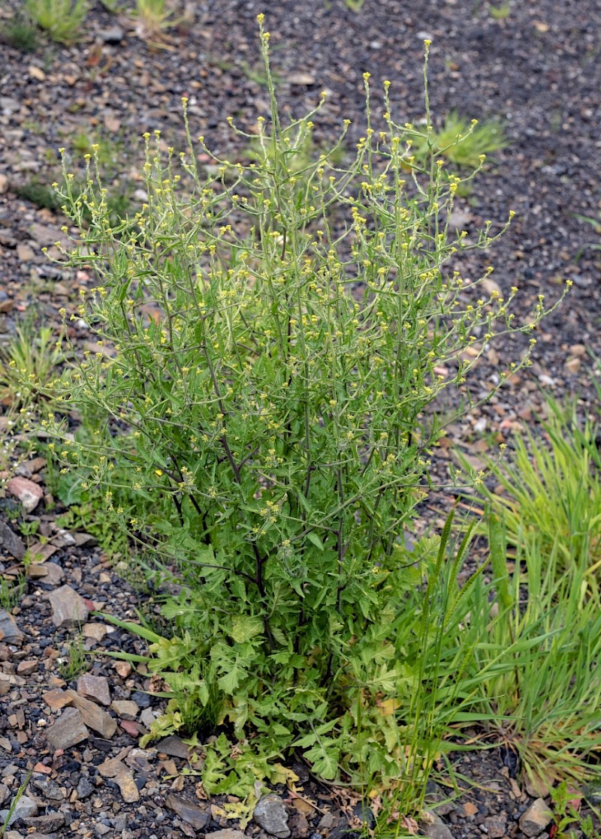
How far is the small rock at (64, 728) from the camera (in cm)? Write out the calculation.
Endpoints: (46, 739), (83, 721)
True size ≈ 12.3 cm
Apparent size = √((83 - 46)² + (739 - 721)²) = 41 px
Focal length ≈ 920 px
Depth = focal length × true size / apparent size = 920 × 12.3 / 41 = 276.0 cm
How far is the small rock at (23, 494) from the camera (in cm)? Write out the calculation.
Endpoints: (11, 478), (35, 508)
True size ≈ 14.3 cm
Apparent size = √((35 - 11)² + (508 - 478)²) = 38 px
Depth = focal length × true size / apparent size = 920 × 14.3 / 38 = 346.2 cm
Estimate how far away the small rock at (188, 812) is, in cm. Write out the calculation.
Endpoints: (166, 797), (208, 826)
True size ≈ 14.8 cm
Apparent size = √((208 - 166)² + (826 - 797)²) = 51 px
Depth = focal length × true size / apparent size = 920 × 14.8 / 51 = 267.0 cm
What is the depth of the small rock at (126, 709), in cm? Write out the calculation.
Endpoints: (112, 709), (139, 709)
True size ≈ 8.6 cm
Apparent size = 139 - 112 = 27 px
Depth = focal length × true size / apparent size = 920 × 8.6 / 27 = 293.0 cm
